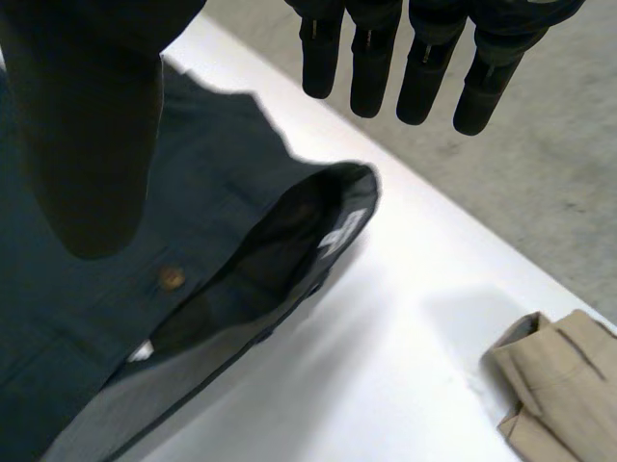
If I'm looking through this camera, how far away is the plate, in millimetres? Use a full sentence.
No plate in view, so I can't say.
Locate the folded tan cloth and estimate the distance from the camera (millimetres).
(559, 385), 291 mm
